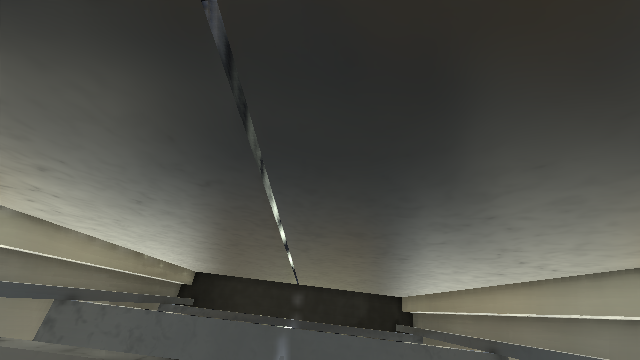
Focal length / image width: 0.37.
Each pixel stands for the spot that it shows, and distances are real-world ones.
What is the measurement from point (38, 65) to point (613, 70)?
1.122 ft

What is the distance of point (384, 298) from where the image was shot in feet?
4.918

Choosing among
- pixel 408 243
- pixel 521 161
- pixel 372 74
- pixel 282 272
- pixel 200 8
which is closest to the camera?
pixel 200 8

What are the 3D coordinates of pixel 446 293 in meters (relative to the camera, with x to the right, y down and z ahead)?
(0.512, 0.460, 1.024)

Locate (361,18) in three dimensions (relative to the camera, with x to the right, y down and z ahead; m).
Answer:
(0.020, -0.077, 0.120)

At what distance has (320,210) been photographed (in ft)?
1.166

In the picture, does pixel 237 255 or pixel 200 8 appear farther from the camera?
pixel 237 255

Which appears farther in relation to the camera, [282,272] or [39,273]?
[282,272]

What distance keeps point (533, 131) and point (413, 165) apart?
85 millimetres

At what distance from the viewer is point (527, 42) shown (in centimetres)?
12.1

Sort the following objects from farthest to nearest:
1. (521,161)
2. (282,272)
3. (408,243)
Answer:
1. (282,272)
2. (408,243)
3. (521,161)

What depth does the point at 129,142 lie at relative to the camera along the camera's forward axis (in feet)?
0.811

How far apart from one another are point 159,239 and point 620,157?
85.6 centimetres

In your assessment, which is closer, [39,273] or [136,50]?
[136,50]

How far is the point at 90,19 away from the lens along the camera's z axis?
13.6 cm

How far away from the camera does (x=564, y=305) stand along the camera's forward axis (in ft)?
1.803

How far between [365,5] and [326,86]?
0.051 m

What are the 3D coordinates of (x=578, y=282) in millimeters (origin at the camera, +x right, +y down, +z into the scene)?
(538, 213, 527)

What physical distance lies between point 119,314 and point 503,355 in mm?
1006

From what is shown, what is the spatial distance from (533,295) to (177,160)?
830mm

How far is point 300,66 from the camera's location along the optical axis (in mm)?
148

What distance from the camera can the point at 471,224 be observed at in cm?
33.9

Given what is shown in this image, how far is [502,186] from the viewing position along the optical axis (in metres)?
0.242
